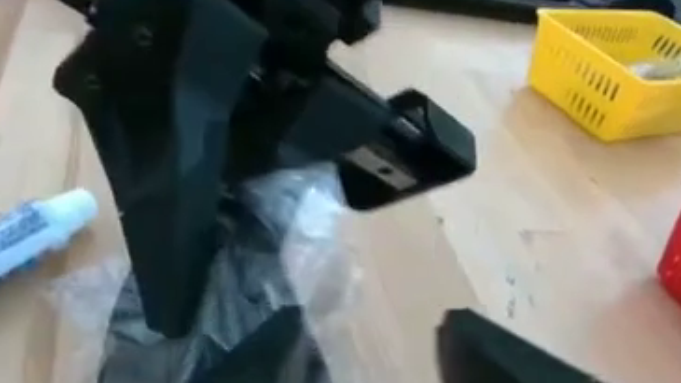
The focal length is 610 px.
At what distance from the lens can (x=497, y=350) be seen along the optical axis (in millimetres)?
85

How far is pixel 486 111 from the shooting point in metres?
0.449

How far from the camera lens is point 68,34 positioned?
392 millimetres

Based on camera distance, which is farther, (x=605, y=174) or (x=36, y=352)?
(x=605, y=174)

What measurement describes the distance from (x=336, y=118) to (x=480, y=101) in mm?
314

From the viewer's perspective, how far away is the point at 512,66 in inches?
20.80

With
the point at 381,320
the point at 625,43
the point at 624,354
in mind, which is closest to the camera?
the point at 381,320

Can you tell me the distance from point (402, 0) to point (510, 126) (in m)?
0.198

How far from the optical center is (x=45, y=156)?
29.4cm

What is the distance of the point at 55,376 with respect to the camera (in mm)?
204

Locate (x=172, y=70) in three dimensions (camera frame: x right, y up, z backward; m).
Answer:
(-0.038, 0.027, -0.137)

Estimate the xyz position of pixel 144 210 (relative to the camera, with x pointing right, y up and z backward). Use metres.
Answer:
(-0.044, -0.004, -0.134)

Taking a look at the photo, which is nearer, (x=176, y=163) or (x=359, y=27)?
(x=176, y=163)

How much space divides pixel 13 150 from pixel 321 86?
0.663 ft

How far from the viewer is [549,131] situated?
448 millimetres

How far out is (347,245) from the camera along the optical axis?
0.297 metres

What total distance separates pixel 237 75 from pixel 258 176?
0.100 feet

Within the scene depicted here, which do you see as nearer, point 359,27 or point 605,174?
point 359,27

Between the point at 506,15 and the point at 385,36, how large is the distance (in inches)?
6.65

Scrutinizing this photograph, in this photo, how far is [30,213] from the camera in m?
0.233

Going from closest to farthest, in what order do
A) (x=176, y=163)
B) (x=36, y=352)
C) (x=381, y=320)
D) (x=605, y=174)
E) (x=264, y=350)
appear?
(x=264, y=350) → (x=176, y=163) → (x=36, y=352) → (x=381, y=320) → (x=605, y=174)

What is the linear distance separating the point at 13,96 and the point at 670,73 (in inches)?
17.81

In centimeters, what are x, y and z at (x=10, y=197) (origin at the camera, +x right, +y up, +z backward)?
(-15.0, -0.3, -26.6)
